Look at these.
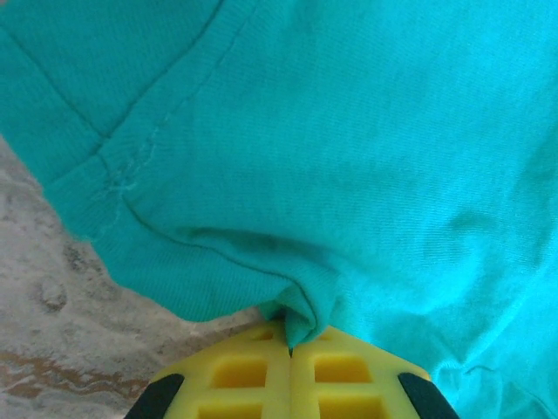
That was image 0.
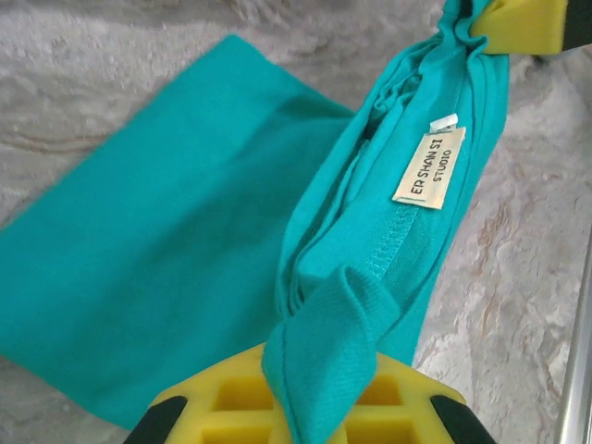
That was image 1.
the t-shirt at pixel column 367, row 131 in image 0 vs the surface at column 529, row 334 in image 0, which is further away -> surface at column 529, row 334 in image 0
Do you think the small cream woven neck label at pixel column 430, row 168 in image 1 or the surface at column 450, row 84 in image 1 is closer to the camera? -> small cream woven neck label at pixel column 430, row 168 in image 1
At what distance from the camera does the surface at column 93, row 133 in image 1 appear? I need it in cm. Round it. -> 20
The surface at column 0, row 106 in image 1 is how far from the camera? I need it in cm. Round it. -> 19
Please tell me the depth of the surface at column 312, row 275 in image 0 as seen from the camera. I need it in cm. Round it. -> 8
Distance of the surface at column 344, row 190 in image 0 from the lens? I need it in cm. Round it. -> 8
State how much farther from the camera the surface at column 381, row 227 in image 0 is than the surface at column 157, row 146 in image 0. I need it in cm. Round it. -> 2
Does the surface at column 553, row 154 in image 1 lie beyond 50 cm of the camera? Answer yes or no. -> No
